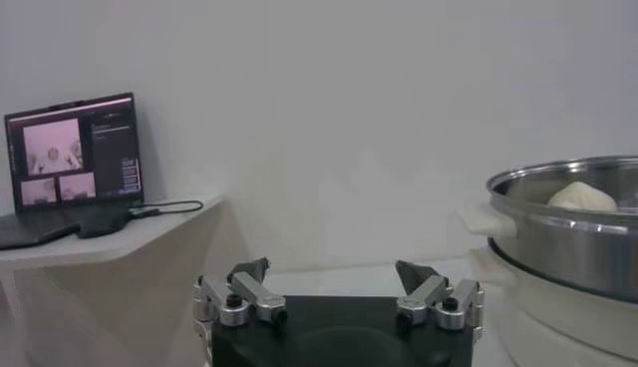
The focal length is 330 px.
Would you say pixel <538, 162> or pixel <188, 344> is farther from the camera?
pixel <188, 344>
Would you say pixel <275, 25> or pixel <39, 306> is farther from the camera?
pixel <39, 306>
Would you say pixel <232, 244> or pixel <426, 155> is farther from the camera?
pixel <232, 244>
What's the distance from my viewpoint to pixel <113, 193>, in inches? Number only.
29.7
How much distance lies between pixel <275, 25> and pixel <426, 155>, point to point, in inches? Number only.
16.6
